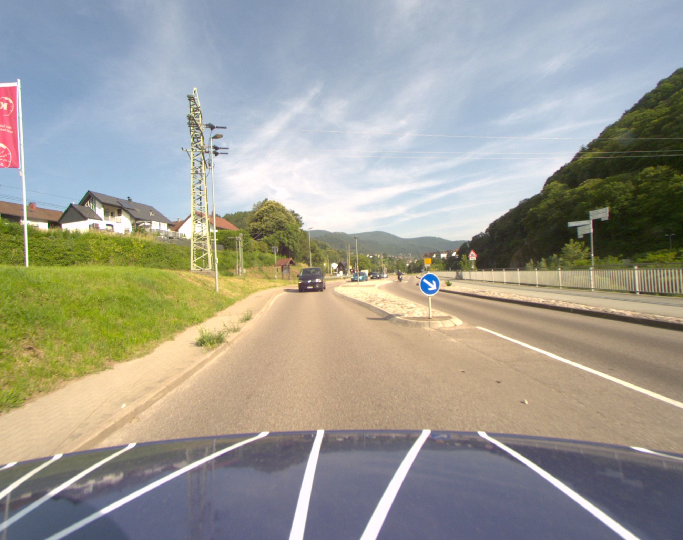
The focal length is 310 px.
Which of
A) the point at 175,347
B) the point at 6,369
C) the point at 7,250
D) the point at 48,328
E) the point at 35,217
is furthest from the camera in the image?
the point at 35,217

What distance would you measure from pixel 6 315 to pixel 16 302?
84 cm

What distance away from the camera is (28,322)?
15.9 feet

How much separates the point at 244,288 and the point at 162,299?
13272 mm

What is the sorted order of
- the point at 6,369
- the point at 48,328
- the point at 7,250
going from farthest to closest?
1. the point at 7,250
2. the point at 48,328
3. the point at 6,369

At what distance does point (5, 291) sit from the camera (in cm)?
534

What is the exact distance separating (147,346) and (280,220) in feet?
243

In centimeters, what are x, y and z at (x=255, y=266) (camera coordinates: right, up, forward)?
(-1696, 77, 5988)

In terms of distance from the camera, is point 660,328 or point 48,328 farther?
point 660,328

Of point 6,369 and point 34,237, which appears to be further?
point 34,237

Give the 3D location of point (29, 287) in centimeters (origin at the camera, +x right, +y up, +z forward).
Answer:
(-651, -35, 609)

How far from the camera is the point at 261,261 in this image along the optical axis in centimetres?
6350

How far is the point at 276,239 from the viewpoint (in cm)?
7553

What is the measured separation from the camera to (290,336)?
8210 millimetres

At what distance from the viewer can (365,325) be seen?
9220mm

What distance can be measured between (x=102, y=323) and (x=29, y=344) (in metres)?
1.79

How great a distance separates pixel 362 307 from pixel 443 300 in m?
4.75

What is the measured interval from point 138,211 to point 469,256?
2200 inches

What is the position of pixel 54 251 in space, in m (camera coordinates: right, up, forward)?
(-27.21, 1.73, 27.82)

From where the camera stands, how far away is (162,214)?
2428 inches

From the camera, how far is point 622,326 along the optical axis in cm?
822

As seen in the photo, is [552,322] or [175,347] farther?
[552,322]

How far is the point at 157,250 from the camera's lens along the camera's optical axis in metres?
40.7
